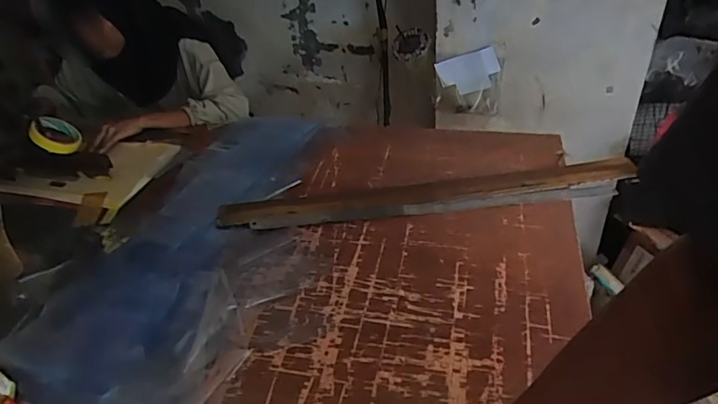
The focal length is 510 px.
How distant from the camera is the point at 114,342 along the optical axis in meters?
0.68

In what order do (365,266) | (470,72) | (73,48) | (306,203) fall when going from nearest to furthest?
(365,266)
(306,203)
(470,72)
(73,48)

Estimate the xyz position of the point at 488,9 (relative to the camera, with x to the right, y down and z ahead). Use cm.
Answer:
(27.6, -40.9, 109.1)

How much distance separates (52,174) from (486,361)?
980 millimetres

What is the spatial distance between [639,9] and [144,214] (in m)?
1.00

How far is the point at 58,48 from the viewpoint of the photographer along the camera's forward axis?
131.4cm

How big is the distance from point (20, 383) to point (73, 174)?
56.5cm

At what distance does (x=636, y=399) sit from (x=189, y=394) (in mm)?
497

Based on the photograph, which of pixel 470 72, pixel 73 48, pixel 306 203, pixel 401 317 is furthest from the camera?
pixel 73 48

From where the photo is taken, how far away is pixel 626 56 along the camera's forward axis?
41.13 inches

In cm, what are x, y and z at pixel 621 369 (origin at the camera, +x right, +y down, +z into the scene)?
(19.4, 12.4, 37.9)

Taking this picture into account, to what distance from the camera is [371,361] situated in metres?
0.65

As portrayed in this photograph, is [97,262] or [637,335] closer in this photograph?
[637,335]

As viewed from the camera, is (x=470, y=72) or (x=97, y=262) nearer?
(x=97, y=262)

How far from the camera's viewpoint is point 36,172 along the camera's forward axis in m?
1.11

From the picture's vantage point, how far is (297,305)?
0.73m

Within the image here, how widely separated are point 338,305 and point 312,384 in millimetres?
127

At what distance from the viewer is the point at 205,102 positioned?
49.92 inches

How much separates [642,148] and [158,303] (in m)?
1.14

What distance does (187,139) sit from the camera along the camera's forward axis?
1.17 metres

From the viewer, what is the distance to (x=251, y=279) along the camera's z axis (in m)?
0.78

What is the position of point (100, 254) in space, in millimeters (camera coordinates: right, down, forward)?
(-438, 89, 870)

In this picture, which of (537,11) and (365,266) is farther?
(537,11)
